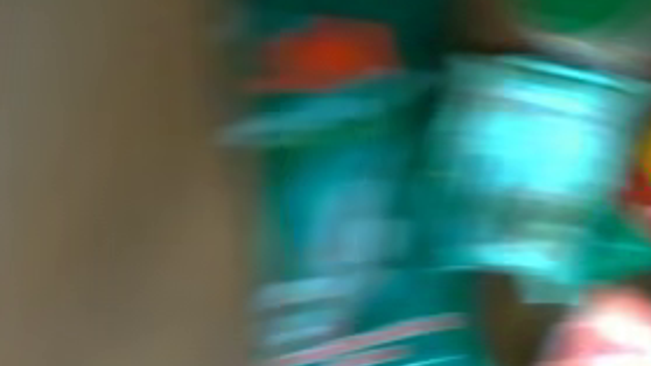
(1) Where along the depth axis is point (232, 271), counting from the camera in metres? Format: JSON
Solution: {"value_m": 0.480}
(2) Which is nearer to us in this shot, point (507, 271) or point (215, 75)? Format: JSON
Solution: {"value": "point (507, 271)"}
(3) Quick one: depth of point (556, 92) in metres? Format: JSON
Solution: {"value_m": 0.364}
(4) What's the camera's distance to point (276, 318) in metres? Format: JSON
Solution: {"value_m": 0.444}
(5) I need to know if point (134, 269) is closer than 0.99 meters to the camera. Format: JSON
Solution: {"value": true}
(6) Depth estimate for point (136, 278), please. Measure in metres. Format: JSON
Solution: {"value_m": 0.518}
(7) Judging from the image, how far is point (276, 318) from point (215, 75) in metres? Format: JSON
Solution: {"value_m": 0.170}
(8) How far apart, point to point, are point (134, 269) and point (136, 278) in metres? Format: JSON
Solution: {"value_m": 0.007}
